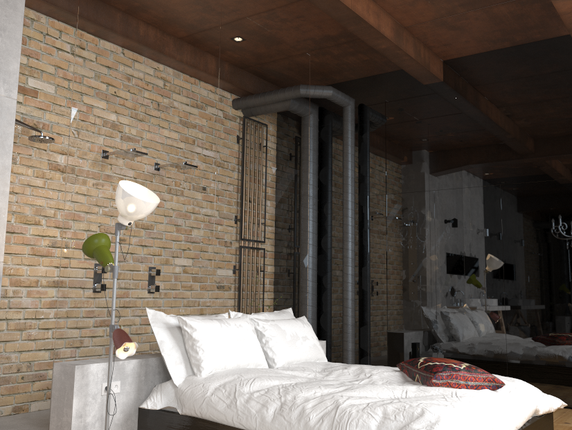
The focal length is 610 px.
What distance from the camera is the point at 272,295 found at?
18.1ft

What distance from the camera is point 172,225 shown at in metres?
4.53

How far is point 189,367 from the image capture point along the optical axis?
12.8 ft

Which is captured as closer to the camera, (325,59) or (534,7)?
(534,7)

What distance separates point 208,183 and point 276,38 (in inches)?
70.2

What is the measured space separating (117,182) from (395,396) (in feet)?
7.36

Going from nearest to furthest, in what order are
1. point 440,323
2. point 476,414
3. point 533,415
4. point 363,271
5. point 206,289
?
point 476,414
point 533,415
point 206,289
point 440,323
point 363,271

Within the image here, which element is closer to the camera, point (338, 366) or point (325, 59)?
point (338, 366)

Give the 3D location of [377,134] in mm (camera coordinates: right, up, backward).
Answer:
(1010, 890, -6782)

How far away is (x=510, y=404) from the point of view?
11.8 ft

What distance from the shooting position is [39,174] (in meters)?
4.81

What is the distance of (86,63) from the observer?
3971 millimetres

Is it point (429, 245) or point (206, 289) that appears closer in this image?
point (206, 289)

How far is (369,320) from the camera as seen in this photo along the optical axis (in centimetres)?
659

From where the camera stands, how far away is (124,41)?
13.9 ft

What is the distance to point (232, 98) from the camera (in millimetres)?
5214

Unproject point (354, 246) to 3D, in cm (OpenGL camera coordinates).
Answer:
(74, -34, -662)

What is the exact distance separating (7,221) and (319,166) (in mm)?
3651

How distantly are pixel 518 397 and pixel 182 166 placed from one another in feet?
9.11

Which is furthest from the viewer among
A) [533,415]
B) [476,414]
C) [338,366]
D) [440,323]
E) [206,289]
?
[440,323]

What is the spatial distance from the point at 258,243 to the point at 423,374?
2024 millimetres

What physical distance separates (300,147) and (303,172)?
0.81ft

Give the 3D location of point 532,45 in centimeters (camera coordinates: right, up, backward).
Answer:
(237, 163, -594)
